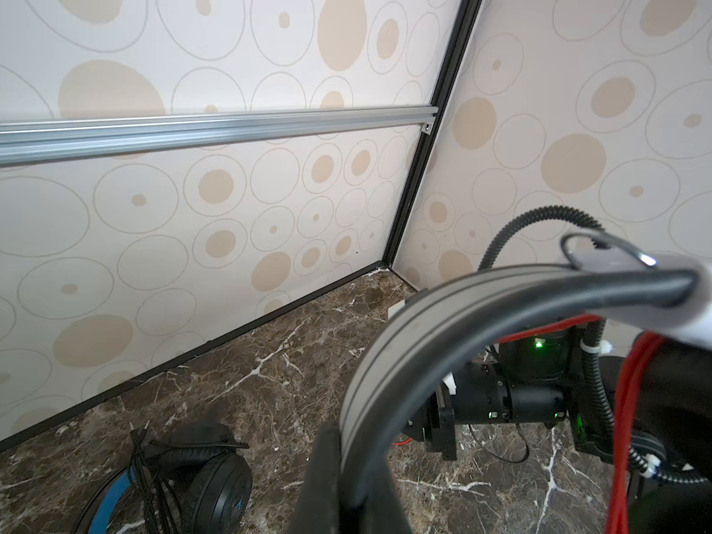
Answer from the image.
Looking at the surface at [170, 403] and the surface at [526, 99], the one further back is the surface at [526, 99].
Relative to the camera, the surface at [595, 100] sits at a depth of 552 millimeters.
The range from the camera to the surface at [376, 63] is 570 millimeters.
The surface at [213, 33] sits 370 millimeters from the camera.
